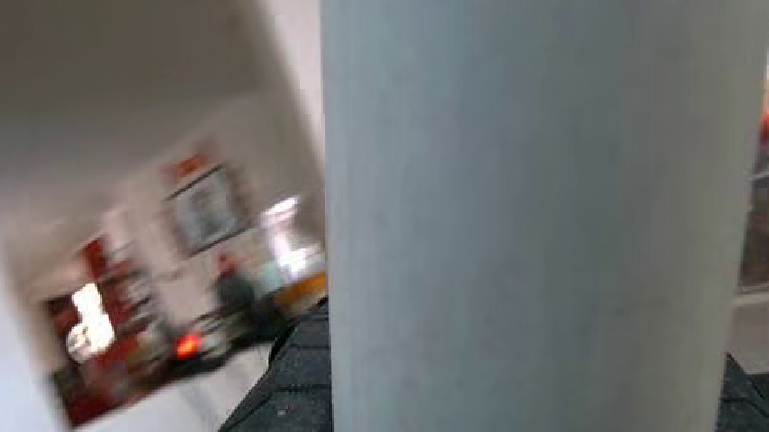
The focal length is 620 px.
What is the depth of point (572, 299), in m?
0.05
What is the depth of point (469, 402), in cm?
5.3
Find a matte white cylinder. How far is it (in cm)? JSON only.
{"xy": [548, 33], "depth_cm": 4.7}
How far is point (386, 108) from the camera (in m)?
0.05
